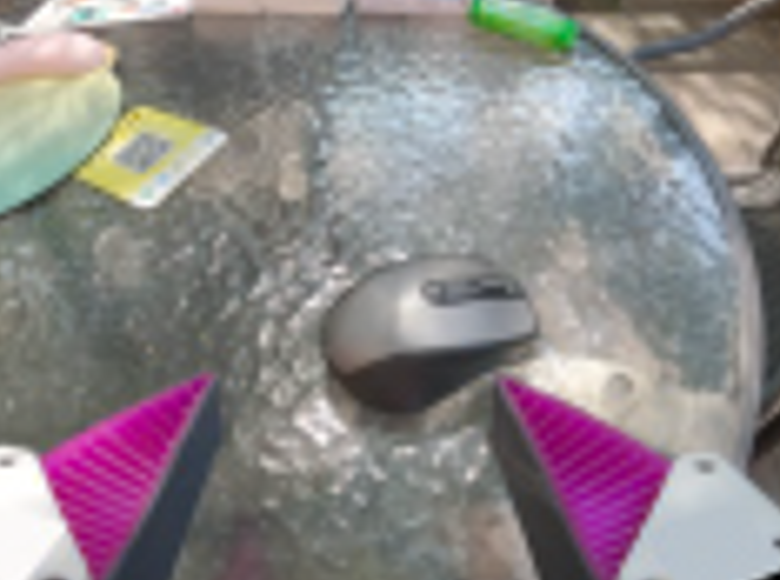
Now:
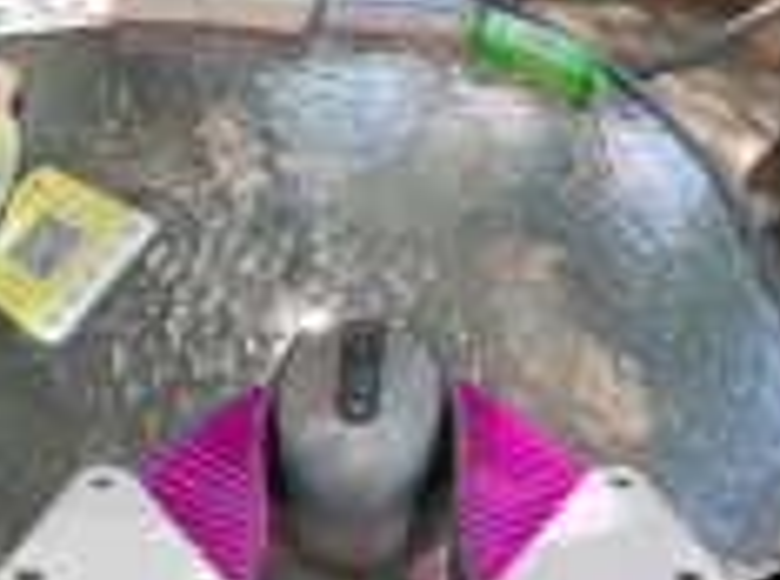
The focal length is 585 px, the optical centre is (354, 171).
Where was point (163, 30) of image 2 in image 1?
[231, 17]
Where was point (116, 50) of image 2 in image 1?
[193, 34]
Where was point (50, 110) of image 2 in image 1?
[143, 72]
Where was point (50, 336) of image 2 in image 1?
[147, 203]
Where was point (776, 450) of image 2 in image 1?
[704, 293]
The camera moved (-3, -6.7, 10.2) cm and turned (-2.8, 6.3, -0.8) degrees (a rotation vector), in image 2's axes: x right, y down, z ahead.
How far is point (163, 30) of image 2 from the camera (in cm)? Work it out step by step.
Same point in image 1: (231, 17)
Lens distortion: too large to triangulate
Depth by eye ≈ 40.0 cm
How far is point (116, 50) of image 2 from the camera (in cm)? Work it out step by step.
Same point in image 1: (193, 34)
Lens distortion: too large to triangulate
Depth by eye ≈ 37.9 cm
